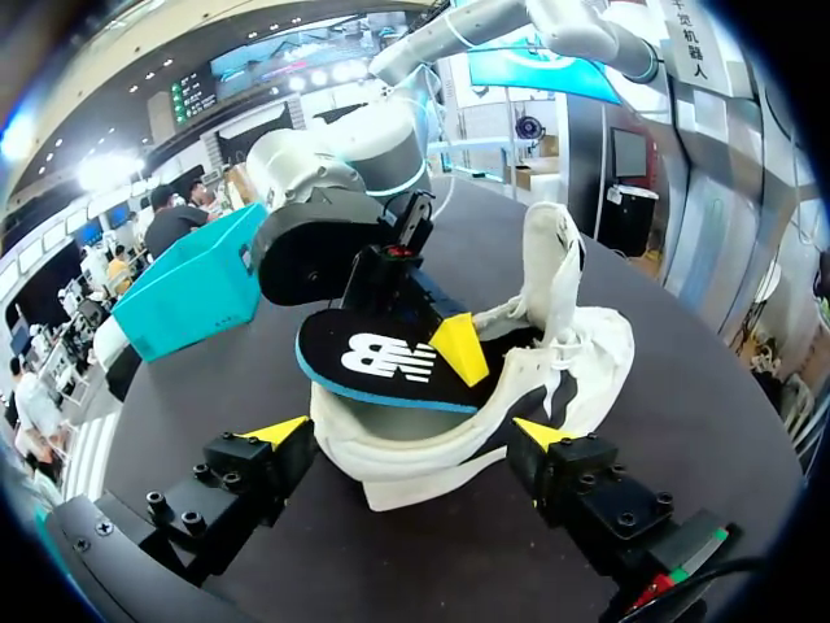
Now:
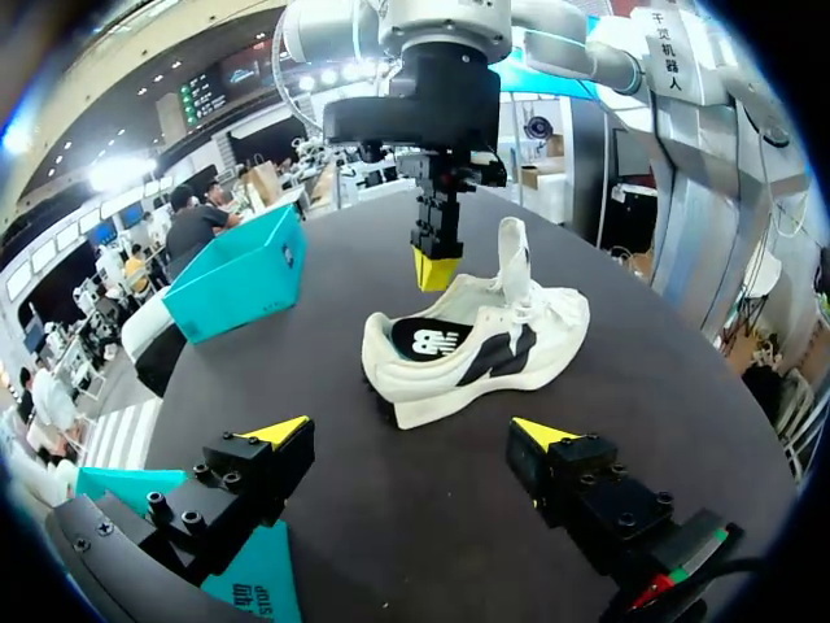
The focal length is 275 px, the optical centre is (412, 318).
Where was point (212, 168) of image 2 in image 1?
[199, 168]
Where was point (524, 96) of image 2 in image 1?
[518, 94]
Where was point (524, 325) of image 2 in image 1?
[564, 371]
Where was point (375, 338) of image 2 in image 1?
[323, 402]
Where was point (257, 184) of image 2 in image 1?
[237, 184]
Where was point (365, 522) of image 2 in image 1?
[334, 622]
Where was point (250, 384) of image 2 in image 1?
[196, 422]
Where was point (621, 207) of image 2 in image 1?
[618, 208]
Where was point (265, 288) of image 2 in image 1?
[217, 300]
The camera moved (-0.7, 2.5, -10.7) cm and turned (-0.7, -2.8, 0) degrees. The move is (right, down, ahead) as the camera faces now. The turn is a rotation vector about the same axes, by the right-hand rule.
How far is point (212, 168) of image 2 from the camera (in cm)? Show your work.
In image 1: (199, 168)
Lens distortion: too large to triangulate
Depth by eye ≈ 440.2 cm
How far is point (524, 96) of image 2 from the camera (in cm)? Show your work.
In image 1: (518, 94)
Lens distortion: too large to triangulate
Depth by eye ≈ 254.6 cm
